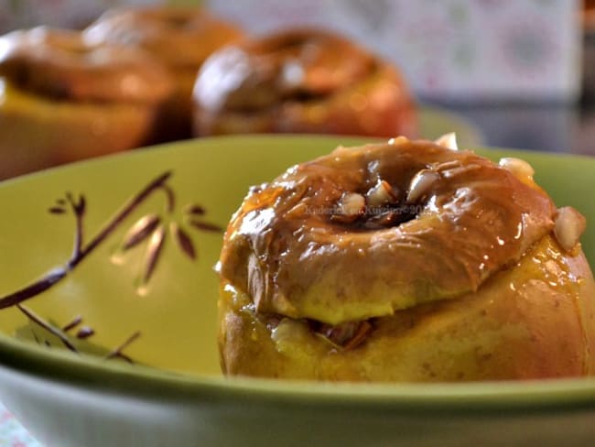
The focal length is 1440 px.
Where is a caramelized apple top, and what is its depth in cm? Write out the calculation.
Pixel: (381, 231)
Endpoints: (221, 258), (551, 201)
Apparent size = sqrt((551 - 221)^2 + (258 - 201)^2) = 335 px
Real size ≈ 6.6 cm
Depth = focal length * real size / apparent size = 1440 * 6.6 / 335 = 28.4 cm
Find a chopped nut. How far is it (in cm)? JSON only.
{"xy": [568, 227], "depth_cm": 29.4}
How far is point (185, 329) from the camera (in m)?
0.35
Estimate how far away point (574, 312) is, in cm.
28.6
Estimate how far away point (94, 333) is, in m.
0.34
